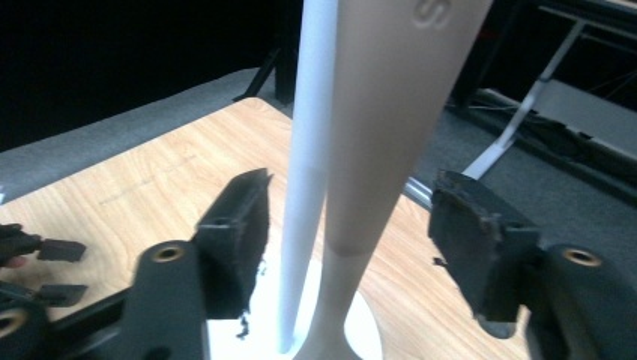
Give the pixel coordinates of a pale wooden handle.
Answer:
(391, 135)

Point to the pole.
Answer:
[308,150]

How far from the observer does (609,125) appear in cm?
130.0

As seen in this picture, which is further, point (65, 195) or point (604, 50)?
point (604, 50)

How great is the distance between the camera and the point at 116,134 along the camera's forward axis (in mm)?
1338

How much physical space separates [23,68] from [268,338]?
125.2 cm

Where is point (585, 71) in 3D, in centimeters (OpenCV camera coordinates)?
(118.8, -48.3, 144.2)

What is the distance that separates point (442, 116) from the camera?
5.926ft

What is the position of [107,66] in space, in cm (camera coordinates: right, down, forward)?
(-78.2, -42.0, 120.4)

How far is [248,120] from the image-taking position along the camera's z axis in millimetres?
606

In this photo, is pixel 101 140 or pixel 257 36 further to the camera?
pixel 257 36

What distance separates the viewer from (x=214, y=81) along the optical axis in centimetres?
165.9

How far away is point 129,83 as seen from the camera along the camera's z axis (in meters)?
1.294

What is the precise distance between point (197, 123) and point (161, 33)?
91.6 centimetres

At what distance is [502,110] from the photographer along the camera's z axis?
6.012 ft

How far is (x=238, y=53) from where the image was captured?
1556 mm

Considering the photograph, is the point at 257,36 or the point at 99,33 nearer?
the point at 99,33

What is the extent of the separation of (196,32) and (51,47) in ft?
1.647

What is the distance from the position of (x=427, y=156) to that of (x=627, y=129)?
750 mm
